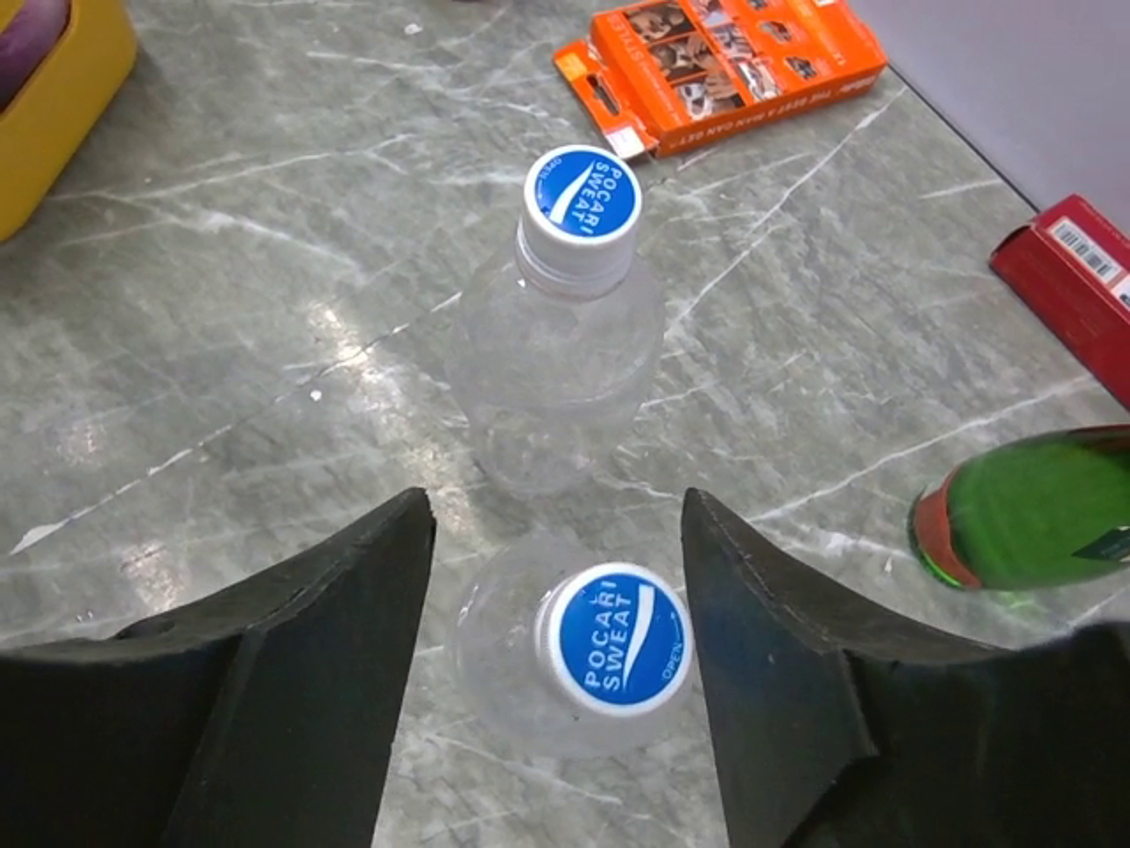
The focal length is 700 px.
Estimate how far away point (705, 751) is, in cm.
32.5
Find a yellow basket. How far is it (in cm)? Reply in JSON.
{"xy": [53, 113], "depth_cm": 35.3}
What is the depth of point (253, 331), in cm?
36.6
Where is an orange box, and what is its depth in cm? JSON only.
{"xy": [673, 75], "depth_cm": 42.8}
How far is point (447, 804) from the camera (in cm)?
30.5
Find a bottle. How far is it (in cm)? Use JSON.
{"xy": [558, 318], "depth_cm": 19.4}
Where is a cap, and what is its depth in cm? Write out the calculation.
Position in the image: (583, 198)
Edge pixels: (569, 292), (590, 147)
Apparent size = √((590 − 569)² + (292 − 147)²) = 147 px
True size ≈ 3.6 cm
Distance = focal length × true size ÷ apparent size = 700 × 3.6 ÷ 147 = 17.1 cm
